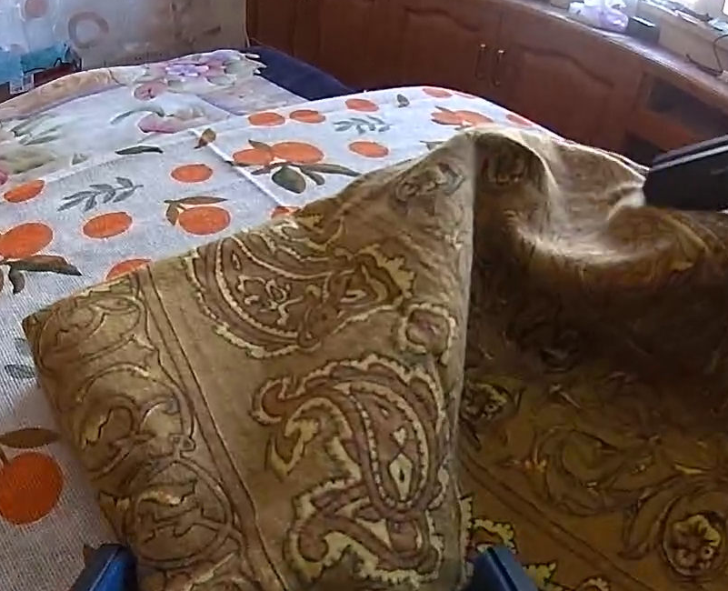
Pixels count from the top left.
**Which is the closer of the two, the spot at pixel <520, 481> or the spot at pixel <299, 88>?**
the spot at pixel <520, 481>

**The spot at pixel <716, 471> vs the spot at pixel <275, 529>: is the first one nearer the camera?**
no

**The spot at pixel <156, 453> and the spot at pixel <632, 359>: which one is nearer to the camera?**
the spot at pixel <156, 453>

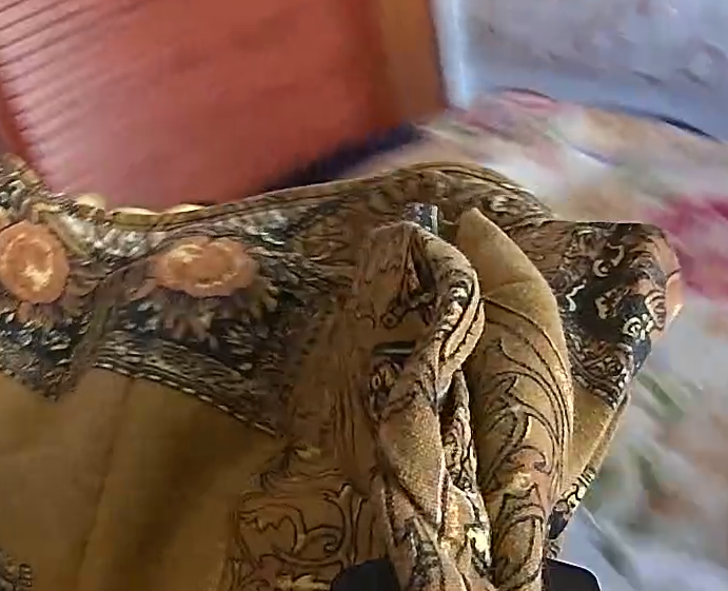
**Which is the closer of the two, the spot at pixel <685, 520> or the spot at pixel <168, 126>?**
the spot at pixel <685, 520>

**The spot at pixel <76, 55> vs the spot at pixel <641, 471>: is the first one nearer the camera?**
no

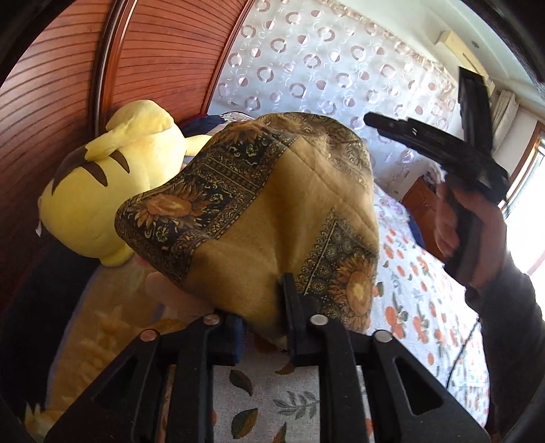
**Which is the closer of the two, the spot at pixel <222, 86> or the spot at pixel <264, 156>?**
the spot at pixel <264, 156>

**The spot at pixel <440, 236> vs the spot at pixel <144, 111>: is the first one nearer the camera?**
yes

